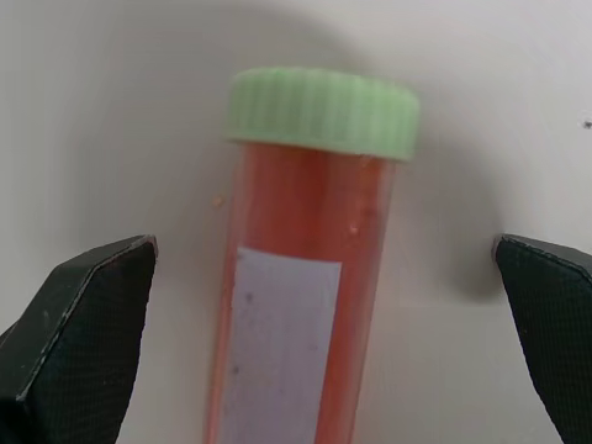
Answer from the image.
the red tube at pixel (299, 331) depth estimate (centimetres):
8.5
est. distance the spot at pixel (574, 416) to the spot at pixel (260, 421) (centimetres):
5.1
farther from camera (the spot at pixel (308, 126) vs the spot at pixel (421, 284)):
spot at pixel (421, 284)
